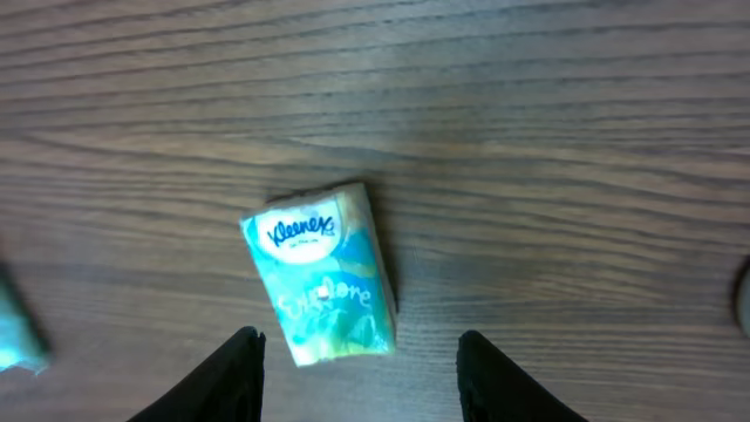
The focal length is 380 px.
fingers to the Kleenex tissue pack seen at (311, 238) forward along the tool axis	6 cm.
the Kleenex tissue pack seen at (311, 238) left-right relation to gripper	Left.
